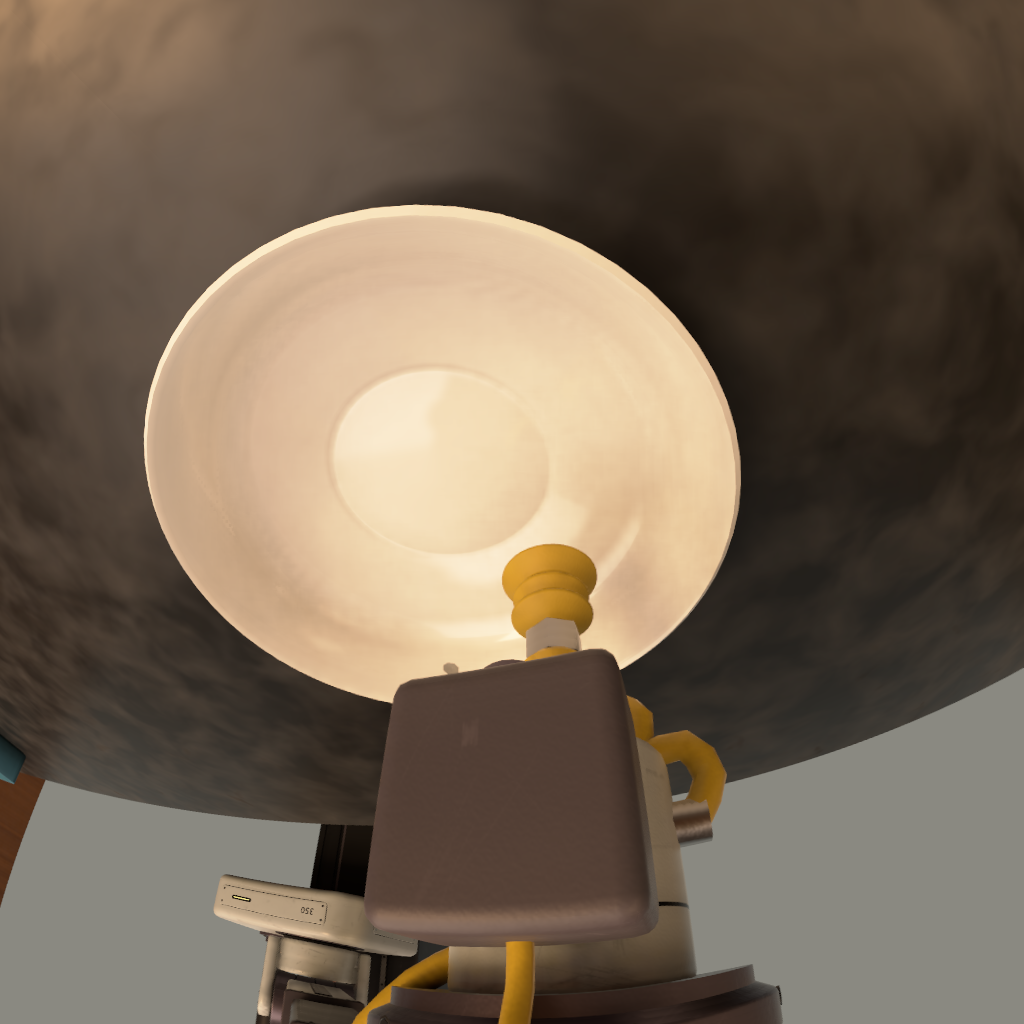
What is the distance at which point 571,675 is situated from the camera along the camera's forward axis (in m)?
0.06

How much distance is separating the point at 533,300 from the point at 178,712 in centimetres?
33.3

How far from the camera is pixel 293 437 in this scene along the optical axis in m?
0.14

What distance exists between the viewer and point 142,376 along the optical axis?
139mm

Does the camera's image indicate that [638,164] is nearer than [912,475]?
Yes

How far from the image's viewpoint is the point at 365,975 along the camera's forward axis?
599 mm

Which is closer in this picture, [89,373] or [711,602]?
[89,373]

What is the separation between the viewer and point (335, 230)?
0.08 m

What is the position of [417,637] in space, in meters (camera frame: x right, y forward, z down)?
(-0.035, 0.185, 0.046)

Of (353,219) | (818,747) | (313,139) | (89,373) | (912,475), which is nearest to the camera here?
(353,219)

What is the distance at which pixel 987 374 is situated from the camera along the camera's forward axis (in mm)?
133

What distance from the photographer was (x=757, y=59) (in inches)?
3.34

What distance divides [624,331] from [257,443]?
108mm

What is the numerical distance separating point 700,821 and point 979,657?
0.36m

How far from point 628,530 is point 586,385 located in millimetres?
50

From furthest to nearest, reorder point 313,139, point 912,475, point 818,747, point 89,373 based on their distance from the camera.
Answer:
point 818,747 → point 912,475 → point 89,373 → point 313,139

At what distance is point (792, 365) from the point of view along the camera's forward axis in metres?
0.14

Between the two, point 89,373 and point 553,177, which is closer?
point 553,177

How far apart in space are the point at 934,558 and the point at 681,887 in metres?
0.22

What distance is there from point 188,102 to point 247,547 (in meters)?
0.14

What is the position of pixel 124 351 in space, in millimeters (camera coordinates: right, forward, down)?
(-129, 132, -53)

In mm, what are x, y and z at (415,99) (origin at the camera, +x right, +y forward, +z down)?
(-23, 96, -100)

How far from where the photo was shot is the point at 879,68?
79mm
